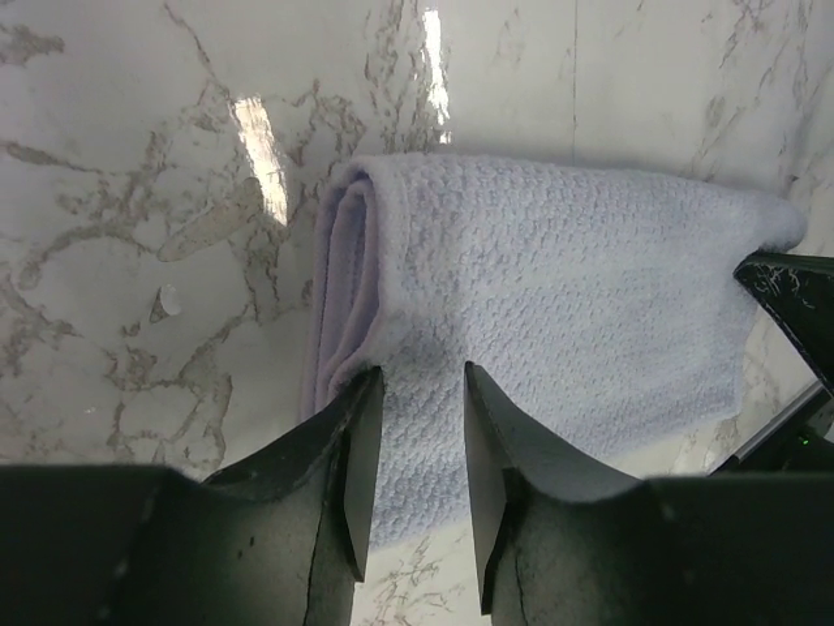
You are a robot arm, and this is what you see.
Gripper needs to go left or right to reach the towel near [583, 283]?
right
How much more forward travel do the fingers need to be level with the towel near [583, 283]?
About 1.5 inches along the axis.
